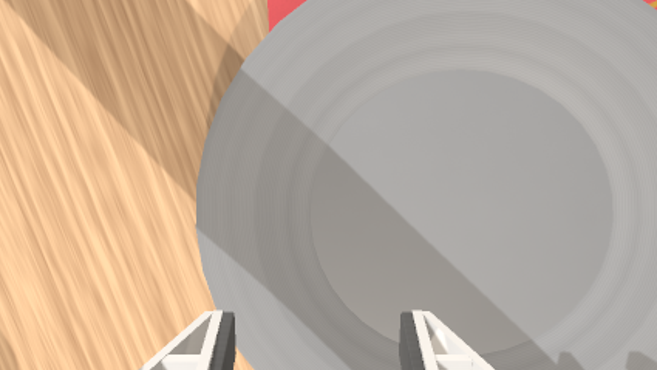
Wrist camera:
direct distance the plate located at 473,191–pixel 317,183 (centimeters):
7
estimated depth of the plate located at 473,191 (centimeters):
32
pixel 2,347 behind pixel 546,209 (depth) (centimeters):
6
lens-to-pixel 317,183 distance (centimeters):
33
